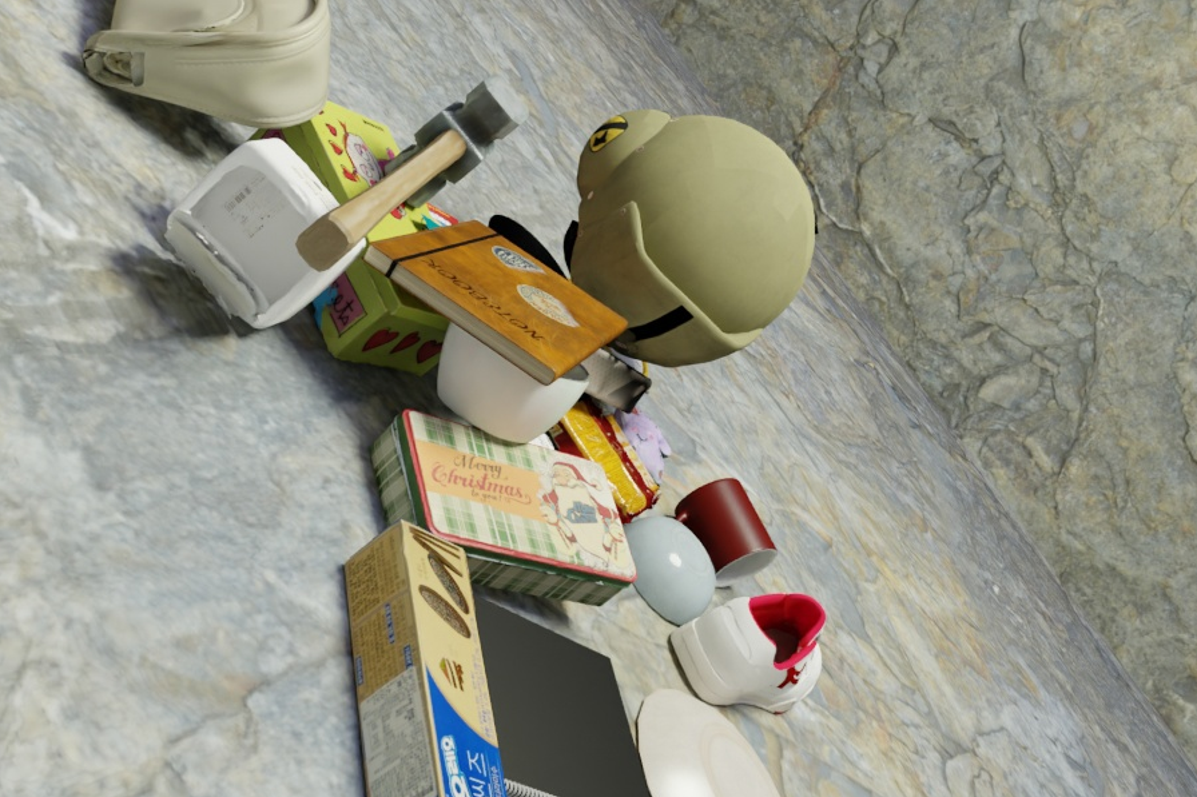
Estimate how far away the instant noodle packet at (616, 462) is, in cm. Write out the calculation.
Endpoints: (567, 411), (653, 505)
Actual size ≈ 11.8 cm
Size in the image = √((653 - 567)² + (505 - 411)²) = 127 px
Focal length ≈ 1230 px
Distance = focal length · actual size / size in the image = 1230 · 11.8 / 127 = 114.3 cm
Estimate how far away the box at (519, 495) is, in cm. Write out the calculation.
Endpoints: (375, 478), (628, 547)
Actual size ≈ 19.3 cm
Size in the image = √((628 - 375)² + (547 - 478)²) = 262 px
Distance = focal length · actual size / size in the image = 1230 · 19.3 / 262 = 90.6 cm
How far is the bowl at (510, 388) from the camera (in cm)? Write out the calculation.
Endpoints: (439, 357), (576, 403)
Actual size ≈ 10.9 cm
Size in the image = √((576 - 439)² + (403 - 357)²) = 145 px
Distance = focal length · actual size / size in the image = 1230 · 10.9 / 145 = 92.5 cm
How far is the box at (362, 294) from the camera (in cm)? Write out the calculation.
Endpoints: (327, 103), (419, 376)
Actual size ≈ 23.2 cm
Size in the image = √((419 - 327)² + (376 - 103)²) = 288 px
Distance = focal length · actual size / size in the image = 1230 · 23.2 / 288 = 99.1 cm
